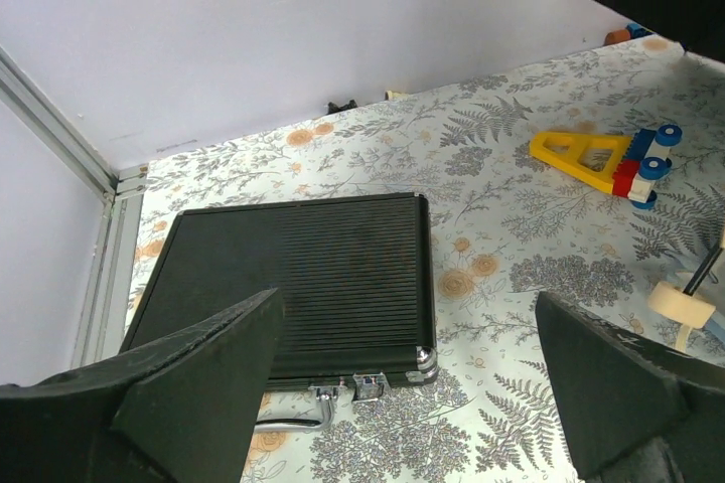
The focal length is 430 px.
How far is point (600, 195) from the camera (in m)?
0.539
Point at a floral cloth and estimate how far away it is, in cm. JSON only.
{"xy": [532, 233], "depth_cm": 51.4}
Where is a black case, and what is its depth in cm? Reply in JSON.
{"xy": [338, 251], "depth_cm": 44.4}
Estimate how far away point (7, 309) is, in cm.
45.2
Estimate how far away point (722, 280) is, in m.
0.447
